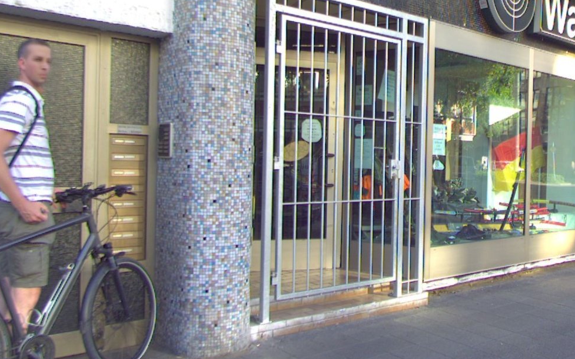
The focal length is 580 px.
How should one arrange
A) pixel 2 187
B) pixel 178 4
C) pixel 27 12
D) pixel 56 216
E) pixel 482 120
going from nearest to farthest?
pixel 2 187
pixel 56 216
pixel 27 12
pixel 178 4
pixel 482 120

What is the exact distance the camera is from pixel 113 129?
14.5ft

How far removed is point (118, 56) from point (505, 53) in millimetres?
4048

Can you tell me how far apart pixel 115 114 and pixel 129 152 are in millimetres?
289

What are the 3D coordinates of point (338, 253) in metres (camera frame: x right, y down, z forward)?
(0.56, 0.75, 6.16)

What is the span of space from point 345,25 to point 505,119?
12.3ft

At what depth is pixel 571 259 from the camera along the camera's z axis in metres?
7.53

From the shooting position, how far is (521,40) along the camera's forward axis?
631 cm

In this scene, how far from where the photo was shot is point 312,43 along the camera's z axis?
192 inches

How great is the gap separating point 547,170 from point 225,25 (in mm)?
6010

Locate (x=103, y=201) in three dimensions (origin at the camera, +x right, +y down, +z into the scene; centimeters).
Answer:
(-128, 15, 443)

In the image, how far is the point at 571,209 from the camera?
7664mm

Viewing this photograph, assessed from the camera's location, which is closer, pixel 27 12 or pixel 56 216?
pixel 56 216

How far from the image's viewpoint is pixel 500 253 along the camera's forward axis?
6211 millimetres

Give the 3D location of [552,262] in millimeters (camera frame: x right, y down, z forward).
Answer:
(3489, 1069, 7282)

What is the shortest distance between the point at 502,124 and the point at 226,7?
15.9ft

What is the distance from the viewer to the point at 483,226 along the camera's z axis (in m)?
6.60

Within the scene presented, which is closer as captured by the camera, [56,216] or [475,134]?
[56,216]

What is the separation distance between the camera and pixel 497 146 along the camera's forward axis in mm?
7432

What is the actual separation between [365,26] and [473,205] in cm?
305

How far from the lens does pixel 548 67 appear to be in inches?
261

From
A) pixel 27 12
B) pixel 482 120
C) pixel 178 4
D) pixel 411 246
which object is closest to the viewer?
pixel 27 12
